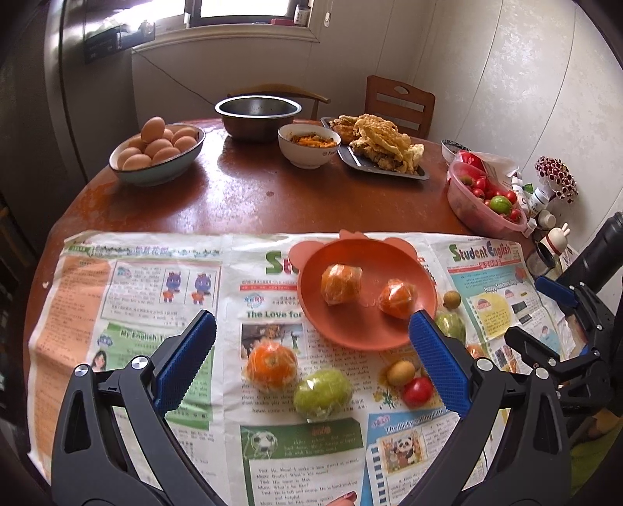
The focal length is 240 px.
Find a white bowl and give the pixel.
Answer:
(309, 145)

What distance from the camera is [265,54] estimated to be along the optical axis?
841 millimetres

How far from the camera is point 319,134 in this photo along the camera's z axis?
1.438ft

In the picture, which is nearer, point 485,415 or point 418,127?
point 485,415

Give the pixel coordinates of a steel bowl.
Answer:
(257, 116)

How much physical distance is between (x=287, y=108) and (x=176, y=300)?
18.93 inches

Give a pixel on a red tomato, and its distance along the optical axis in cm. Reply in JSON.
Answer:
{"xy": [417, 391], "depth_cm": 17.5}

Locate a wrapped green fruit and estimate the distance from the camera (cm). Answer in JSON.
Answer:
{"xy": [322, 393], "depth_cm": 15.3}

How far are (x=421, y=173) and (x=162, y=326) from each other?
54.2cm

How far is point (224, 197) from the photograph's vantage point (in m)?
0.333

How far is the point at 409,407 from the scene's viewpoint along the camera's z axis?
0.182m

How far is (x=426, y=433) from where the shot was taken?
163 millimetres

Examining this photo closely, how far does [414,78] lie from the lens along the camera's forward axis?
3.523 feet

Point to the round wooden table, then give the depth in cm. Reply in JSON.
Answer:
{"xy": [249, 195], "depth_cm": 34.6}

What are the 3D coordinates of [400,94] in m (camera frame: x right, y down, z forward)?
(0.449, -0.787, 0.974)

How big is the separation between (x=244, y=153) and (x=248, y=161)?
1.40 inches

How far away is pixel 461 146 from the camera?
61.2cm

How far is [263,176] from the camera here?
385mm

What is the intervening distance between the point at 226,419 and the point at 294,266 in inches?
6.34

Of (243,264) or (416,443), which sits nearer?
(416,443)

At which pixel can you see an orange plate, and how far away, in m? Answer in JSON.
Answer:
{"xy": [350, 327], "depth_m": 0.230}

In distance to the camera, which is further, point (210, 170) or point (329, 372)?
point (210, 170)

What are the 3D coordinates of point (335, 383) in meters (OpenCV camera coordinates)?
(0.018, 0.101, 0.162)
